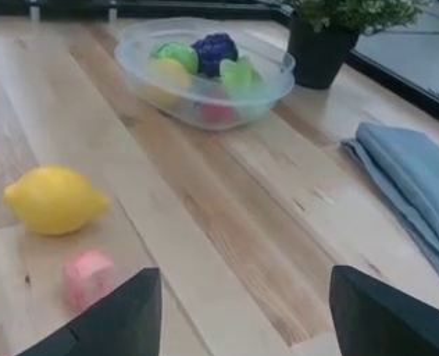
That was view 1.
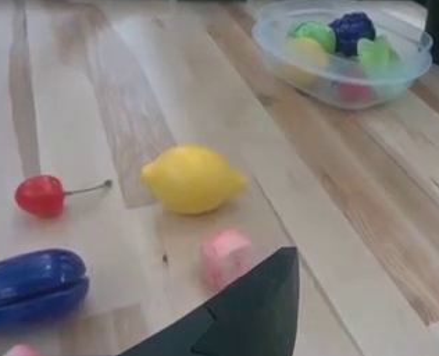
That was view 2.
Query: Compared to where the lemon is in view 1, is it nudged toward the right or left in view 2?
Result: right
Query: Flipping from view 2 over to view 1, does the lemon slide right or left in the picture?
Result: left
